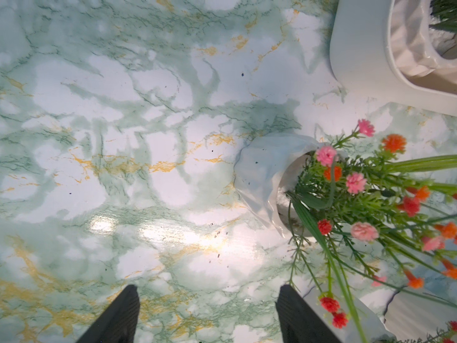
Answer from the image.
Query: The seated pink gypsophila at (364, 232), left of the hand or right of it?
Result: Right
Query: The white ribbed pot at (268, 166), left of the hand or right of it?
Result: Right
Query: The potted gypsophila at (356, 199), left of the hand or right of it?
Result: Right
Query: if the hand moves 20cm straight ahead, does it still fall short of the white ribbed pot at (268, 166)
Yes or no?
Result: No
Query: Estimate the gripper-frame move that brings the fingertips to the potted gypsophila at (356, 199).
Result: Right: 8.3cm, up: 2.6cm, forward: 3.6cm
